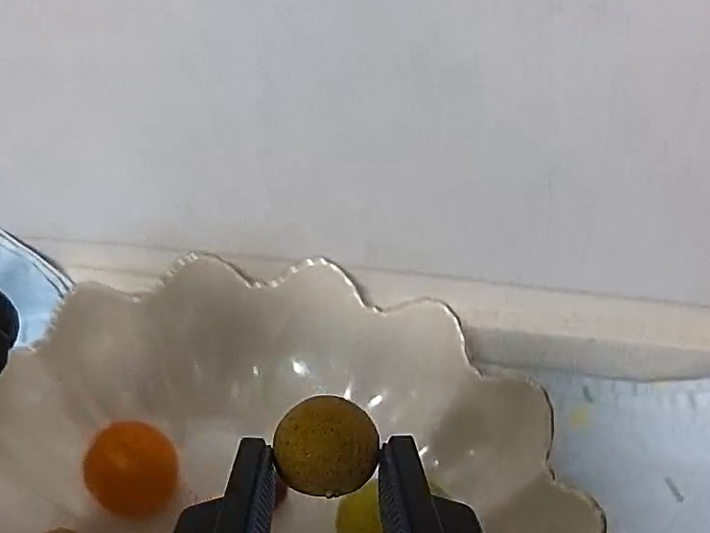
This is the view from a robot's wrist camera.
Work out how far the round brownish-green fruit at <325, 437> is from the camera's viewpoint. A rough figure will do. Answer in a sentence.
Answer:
Along the camera's viewing axis, the round brownish-green fruit at <325, 437> is 5 in out.
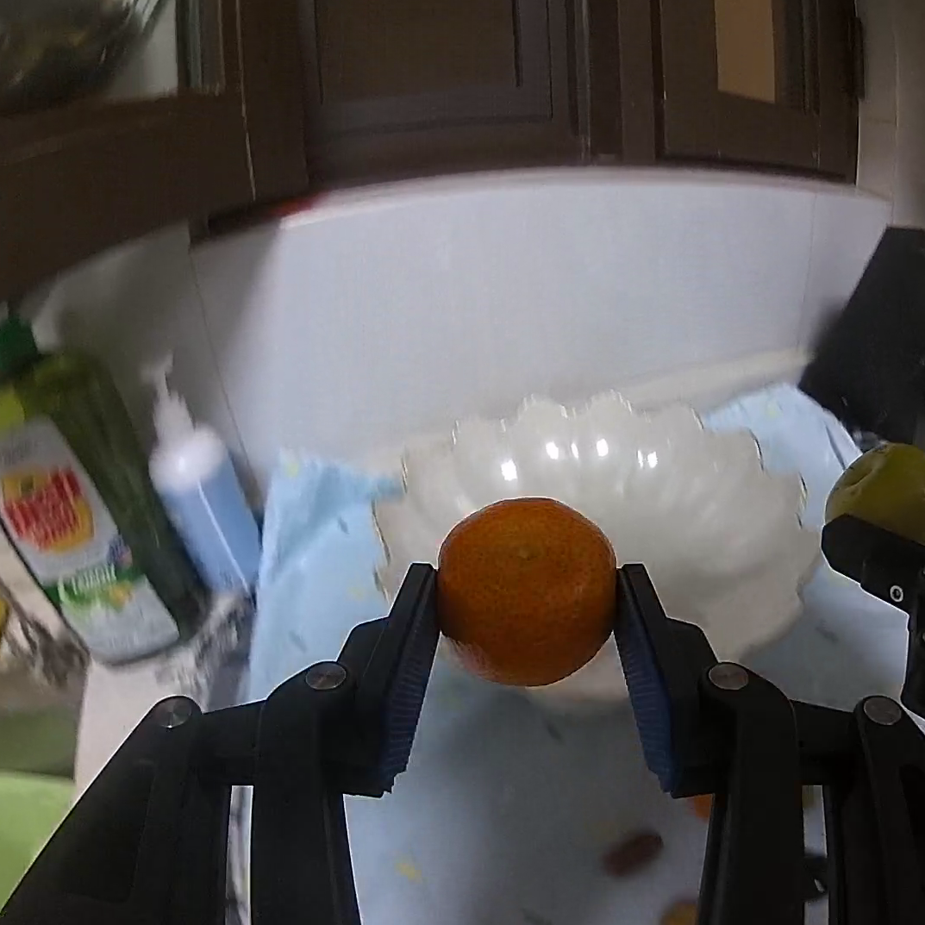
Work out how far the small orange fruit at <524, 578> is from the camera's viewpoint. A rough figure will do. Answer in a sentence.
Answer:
Along the camera's viewing axis, the small orange fruit at <524, 578> is 4 in out.
